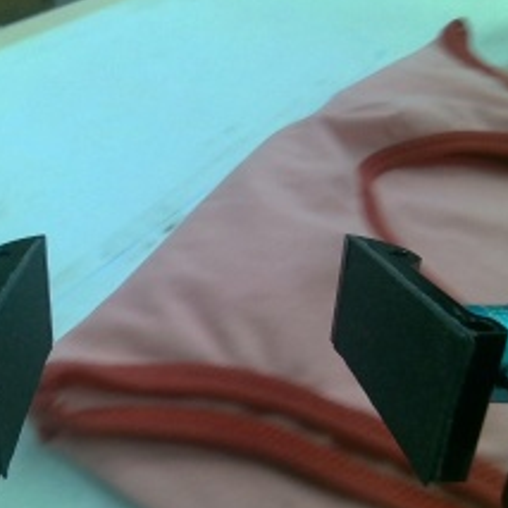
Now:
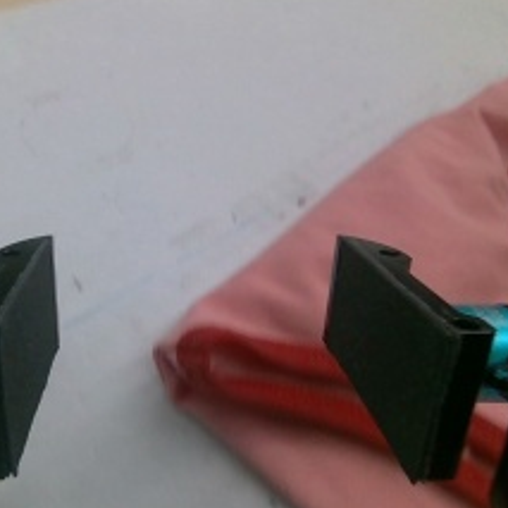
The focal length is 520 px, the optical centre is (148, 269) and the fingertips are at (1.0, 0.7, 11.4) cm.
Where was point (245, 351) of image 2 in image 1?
[97, 380]
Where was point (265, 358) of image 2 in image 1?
[118, 384]
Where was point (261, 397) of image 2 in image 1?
[118, 422]
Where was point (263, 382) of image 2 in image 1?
[118, 408]
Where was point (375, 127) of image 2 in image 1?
[238, 148]
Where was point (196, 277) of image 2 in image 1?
[65, 317]
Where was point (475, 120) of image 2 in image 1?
[318, 126]
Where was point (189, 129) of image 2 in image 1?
[61, 178]
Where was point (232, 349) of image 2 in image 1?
[84, 380]
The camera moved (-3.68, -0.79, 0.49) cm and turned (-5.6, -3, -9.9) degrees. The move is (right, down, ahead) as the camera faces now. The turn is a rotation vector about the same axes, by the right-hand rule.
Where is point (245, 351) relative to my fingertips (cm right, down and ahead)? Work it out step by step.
Same point in image 1: (97, 380)
Lens distortion: small
With the camera's turn undone = (97, 380) rotated by (5.6, 3, 9.9) degrees = (111, 320)
Disparity in x = 111 − 245 = -134 px
Pixels from centre = 111 − 148 = -37 px
Depth = (focal length × move right − pixels from centre × move ahead) ÷ disparity = (520 × (-3.68) − (-37) × 0.49) ÷ (-134) = (-1913.6 − (-18.13)) ÷ (-134) = -1895.47 ÷ (-134) = 14.1 cm
Right of the camera = (x − centre x) × depth ÷ focal length = (245 − 148) × 14.1 ÷ 520 = 2.6 cm
Down from the camera = (y − centre y) × depth ÷ focal length = (351 − 269) × 14.1 ÷ 520 = 2.2 cm
Offset = (right, down, depth) − fingertips = (2.6, 2.2, 14.1) − (1.0, 0.7, 11.4) = (1.6, 1.5, 2.7) cm
Is that point where the fingertips would close? no
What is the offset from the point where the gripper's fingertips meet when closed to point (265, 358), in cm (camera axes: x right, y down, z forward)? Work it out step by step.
Same point in image 1: (118, 384)
Lens distortion: small
With the camera's turn undone = (118, 384) rotated by (5.6, 3, 9.9) degrees = (131, 327)
Disparity in x = 131 − 265 = -134 px
Pixels from centre = 131 − 148 = -17 px
Depth = (focal length × move right − pixels from centre × move ahead) ÷ disparity = (520 × (-3.68) − (-17) × 0.49) ÷ (-134) = (-1913.6 − (-8.33)) ÷ (-134) = -1905.27 ÷ (-134) = 14.2 cm
Right of the camera = (x − centre x) × depth ÷ focal length = (265 − 148) × 14.2 ÷ 520 = 3.2 cm
Down from the camera = (y − centre y) × depth ÷ focal length = (358 − 269) × 14.2 ÷ 520 = 2.4 cm
Offset = (right, down, depth) − fingertips = (3.2, 2.4, 14.2) − (1.0, 0.7, 11.4) = (2.2, 1.7, 2.8) cm
Is that point where the fingertips would close? no
